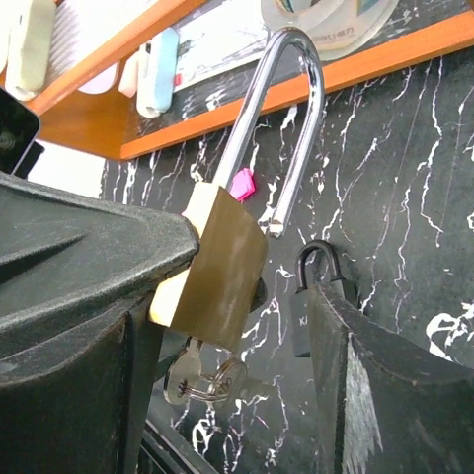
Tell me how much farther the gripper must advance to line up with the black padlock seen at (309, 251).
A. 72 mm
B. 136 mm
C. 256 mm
B. 136 mm
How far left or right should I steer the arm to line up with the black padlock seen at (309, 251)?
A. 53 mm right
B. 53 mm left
A. 53 mm right
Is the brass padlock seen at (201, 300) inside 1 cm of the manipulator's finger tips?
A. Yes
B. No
B. No
